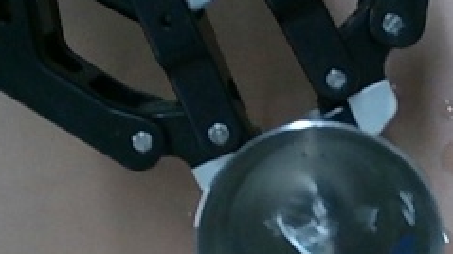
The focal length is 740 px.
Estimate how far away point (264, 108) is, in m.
0.276
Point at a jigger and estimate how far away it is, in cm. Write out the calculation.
Location: (319, 228)
Edges: (204, 193), (444, 242)
Size in the image = √((444 - 204)² + (242 - 193)²) = 245 px
Physical size ≈ 5.1 cm
Depth = focal length × physical size / size in the image = 740 × 5.1 / 245 = 15.4 cm
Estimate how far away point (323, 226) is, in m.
0.156
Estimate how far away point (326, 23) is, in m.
0.172
